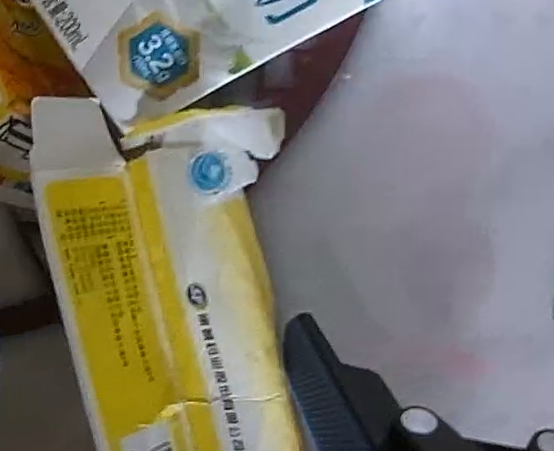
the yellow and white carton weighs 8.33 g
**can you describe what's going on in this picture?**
a black gripper reaches in from the bottom, right next to a yellow and white carton with a torn open end. more colorful packaging sits at the top left, and a pale, smooth surface fills most of the right side.

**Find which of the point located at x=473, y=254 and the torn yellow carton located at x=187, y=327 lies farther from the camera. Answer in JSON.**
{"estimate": "point located at x=473, y=254"}

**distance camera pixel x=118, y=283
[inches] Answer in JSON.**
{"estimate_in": 4.4}

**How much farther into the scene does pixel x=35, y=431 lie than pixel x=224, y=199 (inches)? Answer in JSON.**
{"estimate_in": 1.7}

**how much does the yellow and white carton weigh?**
8.33 g

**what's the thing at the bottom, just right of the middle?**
it's a black gripper finger with some round silver-looking fasteners near it.

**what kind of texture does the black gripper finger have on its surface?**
ridged, with fine parallel lines

